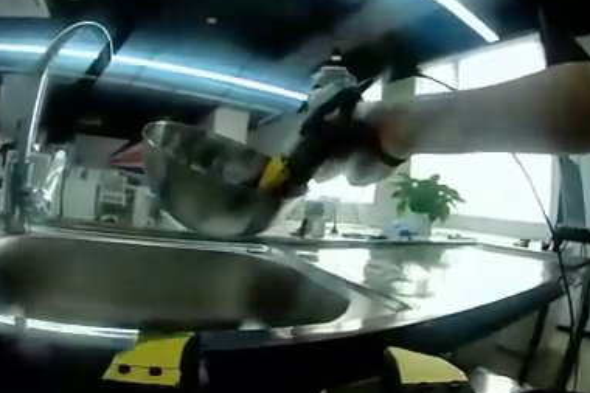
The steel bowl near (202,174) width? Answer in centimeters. About 16.6 centimetres.
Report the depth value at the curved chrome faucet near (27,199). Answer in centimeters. Roughly 36.8 centimetres.
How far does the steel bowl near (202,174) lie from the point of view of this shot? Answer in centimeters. Estimated at 31.7 centimetres.
